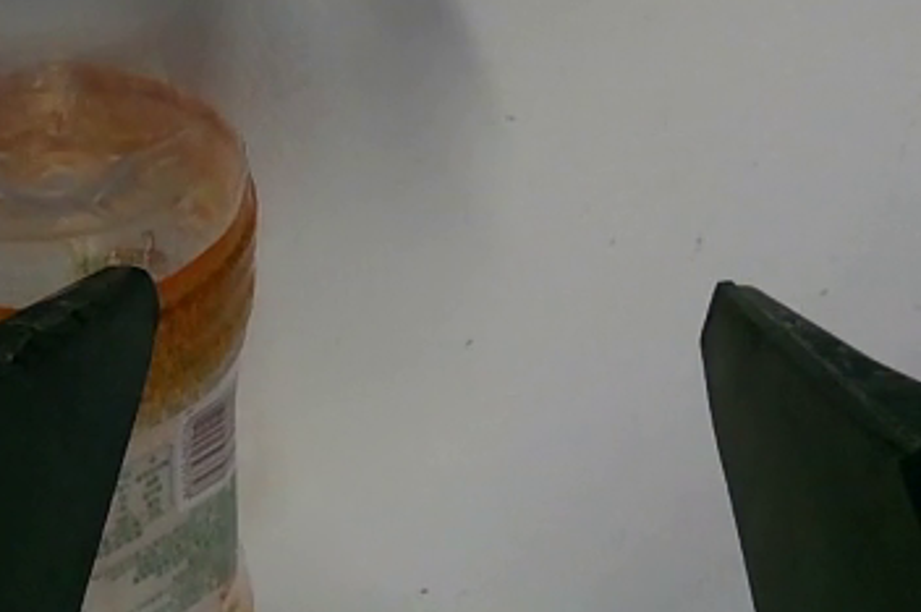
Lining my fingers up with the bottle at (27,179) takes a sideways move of 0.06 m to the left.
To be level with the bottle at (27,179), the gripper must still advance 0.02 m.
